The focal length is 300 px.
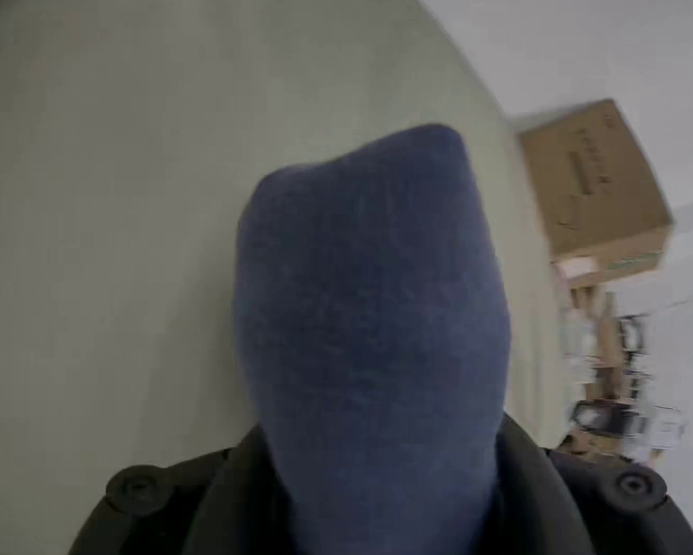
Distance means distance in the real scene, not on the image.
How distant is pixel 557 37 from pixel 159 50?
1.139m

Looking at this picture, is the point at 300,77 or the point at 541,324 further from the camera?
the point at 541,324

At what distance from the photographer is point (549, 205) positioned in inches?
37.38

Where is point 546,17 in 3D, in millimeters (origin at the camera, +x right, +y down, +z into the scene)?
(603, -811, 549)

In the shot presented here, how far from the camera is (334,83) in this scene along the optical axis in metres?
0.237

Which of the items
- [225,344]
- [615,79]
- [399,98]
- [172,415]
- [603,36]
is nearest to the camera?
[172,415]

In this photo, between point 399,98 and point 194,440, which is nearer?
point 194,440

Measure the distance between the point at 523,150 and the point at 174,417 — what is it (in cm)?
141.6

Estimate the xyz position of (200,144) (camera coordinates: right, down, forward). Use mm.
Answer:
(-84, -71, 146)

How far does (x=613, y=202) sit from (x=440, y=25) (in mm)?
857

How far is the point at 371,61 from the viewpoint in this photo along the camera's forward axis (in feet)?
0.973

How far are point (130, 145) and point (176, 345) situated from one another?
0.329 ft

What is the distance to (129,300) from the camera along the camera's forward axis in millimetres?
114

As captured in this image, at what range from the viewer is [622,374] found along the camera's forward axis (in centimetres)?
136.1

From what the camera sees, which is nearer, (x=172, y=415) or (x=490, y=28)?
(x=172, y=415)

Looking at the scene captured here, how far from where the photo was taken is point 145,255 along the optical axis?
0.121 metres

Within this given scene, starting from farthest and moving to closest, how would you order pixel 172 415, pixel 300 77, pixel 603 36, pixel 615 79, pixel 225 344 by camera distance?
1. pixel 615 79
2. pixel 603 36
3. pixel 300 77
4. pixel 225 344
5. pixel 172 415

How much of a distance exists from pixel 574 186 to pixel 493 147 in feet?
1.849

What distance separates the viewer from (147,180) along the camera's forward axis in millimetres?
125

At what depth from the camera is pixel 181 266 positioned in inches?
5.23

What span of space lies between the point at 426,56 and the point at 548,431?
81.6cm

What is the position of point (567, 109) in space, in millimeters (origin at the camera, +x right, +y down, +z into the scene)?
(909, -692, 881)

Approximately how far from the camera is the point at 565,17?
521 millimetres
